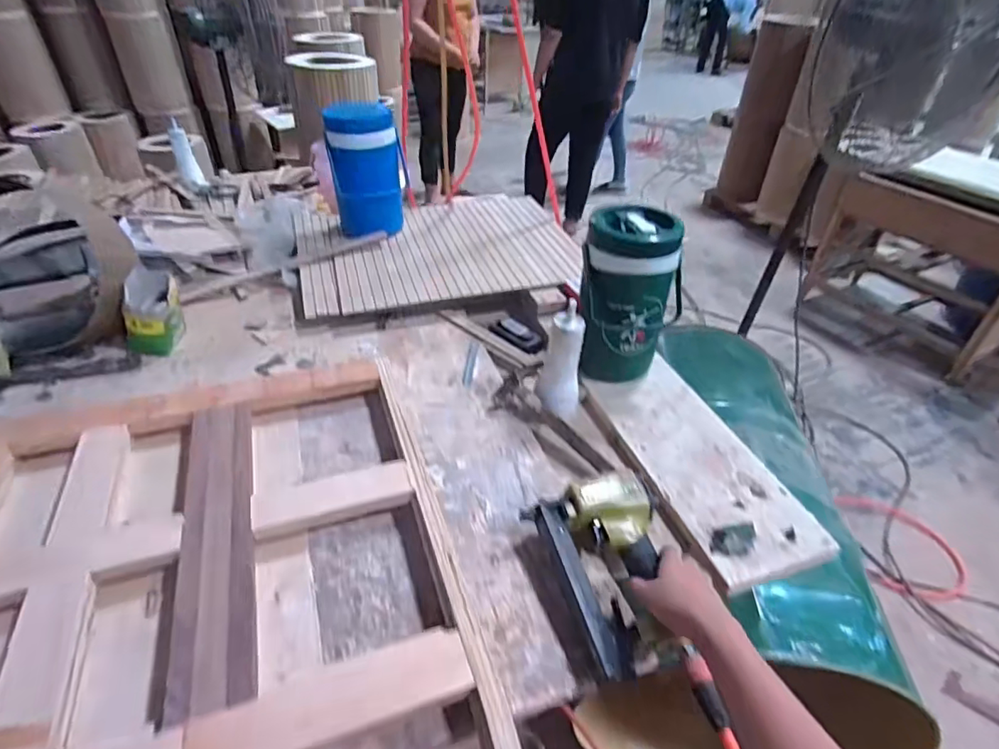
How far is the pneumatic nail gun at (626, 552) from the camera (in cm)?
59.7
